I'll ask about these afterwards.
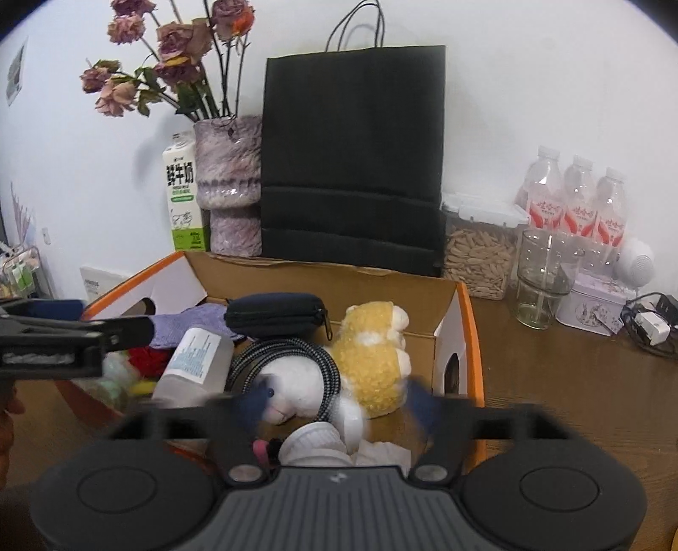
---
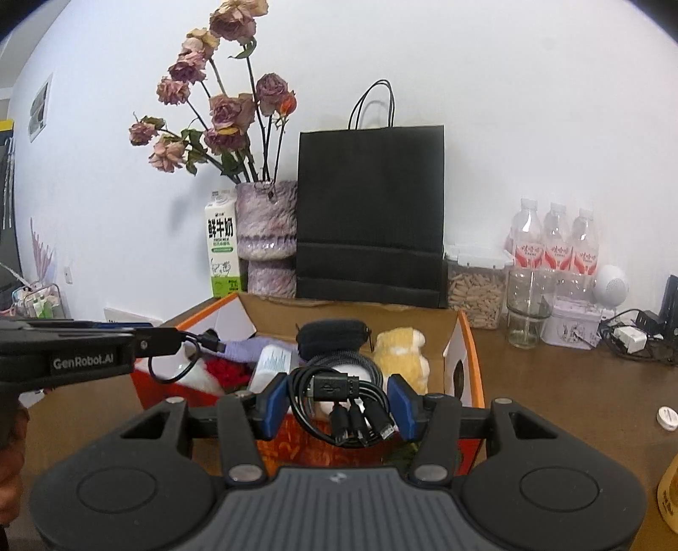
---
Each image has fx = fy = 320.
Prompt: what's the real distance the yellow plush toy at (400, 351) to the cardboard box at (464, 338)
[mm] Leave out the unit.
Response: 76

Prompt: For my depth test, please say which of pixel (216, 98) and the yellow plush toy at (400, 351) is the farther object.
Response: pixel (216, 98)

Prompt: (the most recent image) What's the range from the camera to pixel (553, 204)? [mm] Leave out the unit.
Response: 455

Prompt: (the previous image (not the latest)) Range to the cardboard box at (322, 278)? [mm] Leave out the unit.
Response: 327

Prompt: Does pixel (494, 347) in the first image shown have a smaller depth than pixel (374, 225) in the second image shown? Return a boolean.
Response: True

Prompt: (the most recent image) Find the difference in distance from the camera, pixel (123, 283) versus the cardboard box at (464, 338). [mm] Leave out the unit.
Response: 632

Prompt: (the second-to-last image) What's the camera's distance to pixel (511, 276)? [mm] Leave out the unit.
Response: 398

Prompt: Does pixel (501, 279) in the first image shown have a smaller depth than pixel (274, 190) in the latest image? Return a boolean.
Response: True

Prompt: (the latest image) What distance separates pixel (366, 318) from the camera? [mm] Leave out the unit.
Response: 425

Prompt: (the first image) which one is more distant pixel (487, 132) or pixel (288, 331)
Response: pixel (487, 132)

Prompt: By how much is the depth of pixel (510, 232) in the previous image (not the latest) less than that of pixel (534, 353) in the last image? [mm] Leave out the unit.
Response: 63

